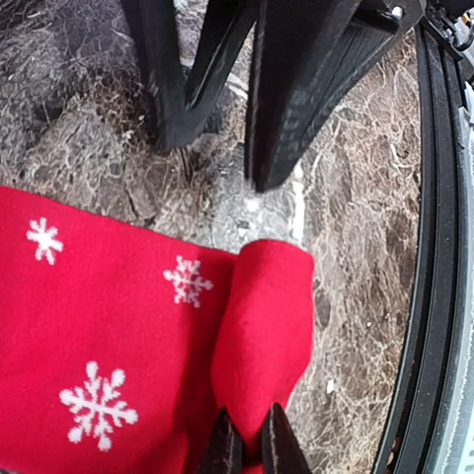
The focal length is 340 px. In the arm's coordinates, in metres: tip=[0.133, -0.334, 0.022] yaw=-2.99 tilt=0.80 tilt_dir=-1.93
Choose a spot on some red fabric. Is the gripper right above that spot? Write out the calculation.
Red fabric: at (88, 313)
Where the gripper would land: (227, 404)
Offset right in the picture ≈ -0.046 m
Offset up in the picture ≈ 0.029 m
Picture right, in the arm's axes = (cos(yaw), sin(yaw)) = (cos(-2.99), sin(-2.99)) = (-0.989, -0.151)
Picture up, in the arm's axes = (-sin(yaw), cos(yaw)) = (0.151, -0.989)
Move = offset right × picture right + offset up × picture up = -0.046 × (-0.989, -0.151) + 0.029 × (0.151, -0.989) = (0.050, -0.022) m
New position = tip + move = (0.133, -0.334) + (0.050, -0.022) = (0.183, -0.356) m
Length of the move = √(0.050² + (-0.022)²) = 0.055 m
Lined up (within 0.02 m)? 0.055 ≥ 0.02, so no
